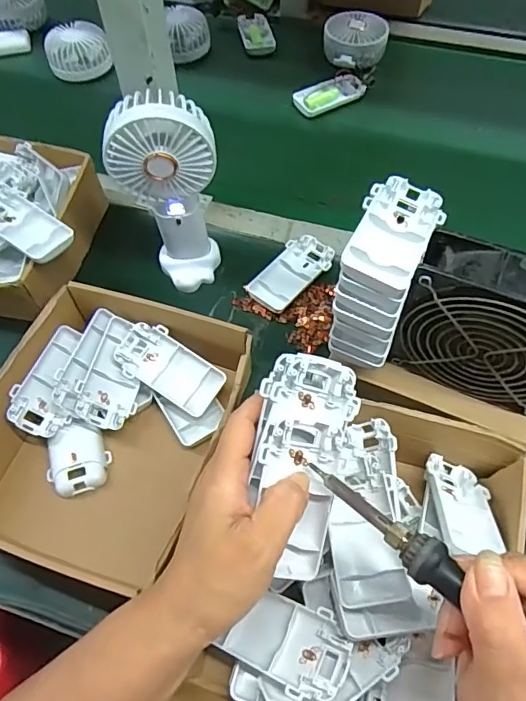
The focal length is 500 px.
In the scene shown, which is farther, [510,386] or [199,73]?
[199,73]

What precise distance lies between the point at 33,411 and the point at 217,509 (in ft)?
0.763

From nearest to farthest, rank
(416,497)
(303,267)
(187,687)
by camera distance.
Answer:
(187,687) < (416,497) < (303,267)

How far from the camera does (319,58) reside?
72.7cm

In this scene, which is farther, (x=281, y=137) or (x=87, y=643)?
(x=281, y=137)

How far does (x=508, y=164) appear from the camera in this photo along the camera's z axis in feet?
2.024

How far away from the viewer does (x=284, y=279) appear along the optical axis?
0.508m

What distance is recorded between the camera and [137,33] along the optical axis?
1.292ft

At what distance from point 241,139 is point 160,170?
0.848ft

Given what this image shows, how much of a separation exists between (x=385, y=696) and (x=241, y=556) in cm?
16.9

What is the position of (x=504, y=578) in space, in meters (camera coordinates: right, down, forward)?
(0.107, 0.101, 0.222)

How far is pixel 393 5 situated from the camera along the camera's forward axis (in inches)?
30.02

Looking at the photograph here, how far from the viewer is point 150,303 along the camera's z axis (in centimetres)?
43.4

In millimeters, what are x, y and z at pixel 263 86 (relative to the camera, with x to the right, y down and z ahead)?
(0, -366, 694)

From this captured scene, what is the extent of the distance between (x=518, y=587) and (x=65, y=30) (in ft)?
2.688

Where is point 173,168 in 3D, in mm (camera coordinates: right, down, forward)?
(-72, -147, 404)

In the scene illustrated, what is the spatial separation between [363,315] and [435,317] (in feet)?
0.163

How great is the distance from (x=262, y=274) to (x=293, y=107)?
0.961 ft

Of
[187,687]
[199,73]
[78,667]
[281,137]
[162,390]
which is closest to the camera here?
[78,667]

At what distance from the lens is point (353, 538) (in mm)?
334

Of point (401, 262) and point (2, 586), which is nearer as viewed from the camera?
point (401, 262)

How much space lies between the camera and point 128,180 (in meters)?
0.417

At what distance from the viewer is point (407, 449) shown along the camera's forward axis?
0.394 m
